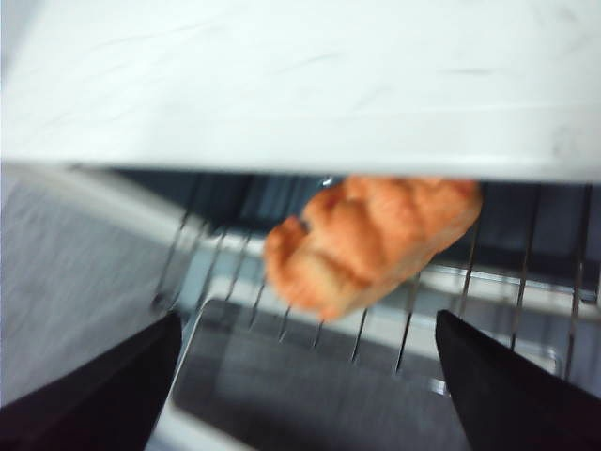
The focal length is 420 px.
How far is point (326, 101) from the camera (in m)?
0.106
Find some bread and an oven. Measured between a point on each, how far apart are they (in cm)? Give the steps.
Bread: pixel (371, 240), depth ~ 18.1 cm
Oven: pixel (300, 85), depth ~ 11.2 cm
Difference in the image plane ~ 5.2 cm
Depth difference = 18.1 - 11.2 = 6.9 cm
Straight-line distance = sqrt(difference in the image plane**2 + depth difference**2) = sqrt(5.2**2 + 6.9**2) = 8.6 cm
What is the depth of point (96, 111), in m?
0.167
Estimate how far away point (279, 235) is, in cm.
21.0
